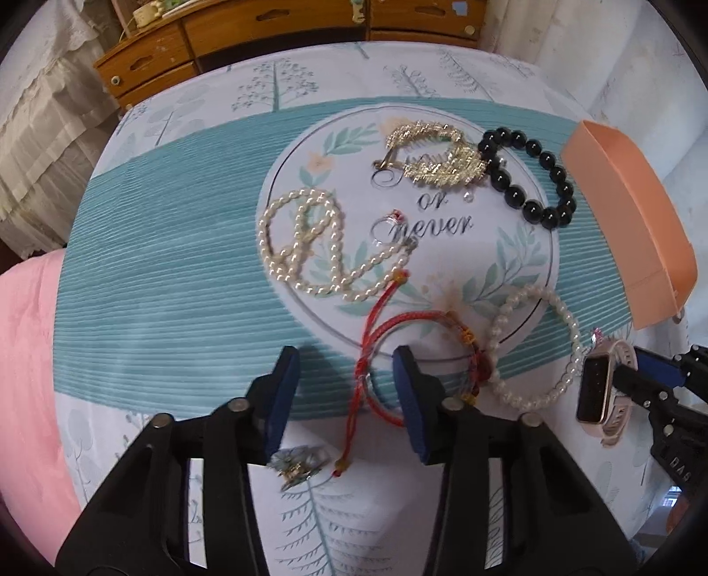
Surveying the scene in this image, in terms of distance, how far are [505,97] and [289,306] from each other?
0.982 feet

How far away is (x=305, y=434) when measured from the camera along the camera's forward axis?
117 mm

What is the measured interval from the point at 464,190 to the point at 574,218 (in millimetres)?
102

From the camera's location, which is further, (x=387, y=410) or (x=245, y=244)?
(x=245, y=244)

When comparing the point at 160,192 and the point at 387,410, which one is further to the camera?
the point at 160,192

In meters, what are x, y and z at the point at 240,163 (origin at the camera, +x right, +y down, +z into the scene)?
(-0.079, -0.085, 0.177)

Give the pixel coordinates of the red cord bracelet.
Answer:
(362, 367)

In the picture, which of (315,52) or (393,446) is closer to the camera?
(393,446)

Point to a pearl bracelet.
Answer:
[536,341]

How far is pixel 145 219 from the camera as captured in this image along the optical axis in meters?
0.166

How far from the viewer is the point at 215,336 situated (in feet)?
0.443

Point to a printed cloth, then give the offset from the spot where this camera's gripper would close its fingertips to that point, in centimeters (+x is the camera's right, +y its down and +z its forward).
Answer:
(176, 247), offset (-11.3, -5.6, 2.5)

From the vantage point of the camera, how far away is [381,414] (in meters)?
0.117

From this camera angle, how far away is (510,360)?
0.124 metres

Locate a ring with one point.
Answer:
(390, 219)

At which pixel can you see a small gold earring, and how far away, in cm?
[298,465], 10.5 cm

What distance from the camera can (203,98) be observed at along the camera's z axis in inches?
8.67

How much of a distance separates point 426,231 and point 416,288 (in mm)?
36

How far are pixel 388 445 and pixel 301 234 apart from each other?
122 millimetres

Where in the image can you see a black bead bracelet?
[531,177]

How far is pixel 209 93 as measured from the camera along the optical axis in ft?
0.729

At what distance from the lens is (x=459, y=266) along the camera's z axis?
14.3 cm

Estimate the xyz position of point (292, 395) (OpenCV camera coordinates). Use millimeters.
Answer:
(-22, 47, 101)
